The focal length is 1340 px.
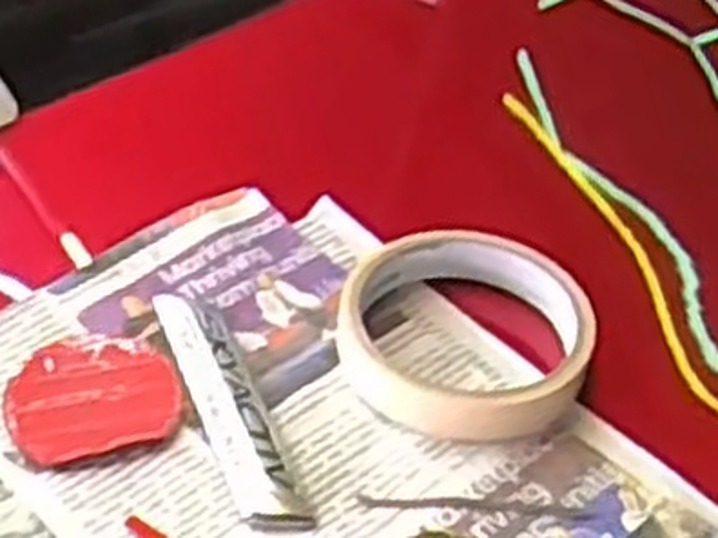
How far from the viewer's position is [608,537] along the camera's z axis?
414 mm

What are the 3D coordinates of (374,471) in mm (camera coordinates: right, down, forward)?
(5, 67, 436)

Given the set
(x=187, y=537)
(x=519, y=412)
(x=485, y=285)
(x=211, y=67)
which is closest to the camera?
(x=187, y=537)

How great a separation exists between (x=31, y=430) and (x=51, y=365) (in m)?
0.029

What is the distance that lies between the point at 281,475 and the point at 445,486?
53 millimetres

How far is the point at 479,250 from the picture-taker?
0.497m

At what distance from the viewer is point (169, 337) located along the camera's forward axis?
18.55 inches

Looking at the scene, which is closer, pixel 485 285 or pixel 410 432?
pixel 410 432

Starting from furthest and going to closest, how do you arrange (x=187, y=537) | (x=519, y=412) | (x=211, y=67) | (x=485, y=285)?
1. (x=211, y=67)
2. (x=485, y=285)
3. (x=519, y=412)
4. (x=187, y=537)

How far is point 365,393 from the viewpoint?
1.510ft

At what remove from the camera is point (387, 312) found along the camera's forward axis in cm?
49.6

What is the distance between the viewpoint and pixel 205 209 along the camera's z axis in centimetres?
52.7

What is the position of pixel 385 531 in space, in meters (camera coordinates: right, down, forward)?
(0.008, 0.082, 0.416)

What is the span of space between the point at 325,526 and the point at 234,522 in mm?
29

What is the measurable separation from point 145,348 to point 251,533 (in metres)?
0.088

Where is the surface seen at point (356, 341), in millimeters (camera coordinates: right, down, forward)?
(-1, 25, 463)

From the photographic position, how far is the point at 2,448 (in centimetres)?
43.5

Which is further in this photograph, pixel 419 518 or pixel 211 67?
pixel 211 67

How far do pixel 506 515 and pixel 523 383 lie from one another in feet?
0.203

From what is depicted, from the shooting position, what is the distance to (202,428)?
0.443 meters

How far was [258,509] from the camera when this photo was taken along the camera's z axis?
16.55 inches

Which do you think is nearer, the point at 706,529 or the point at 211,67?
the point at 706,529
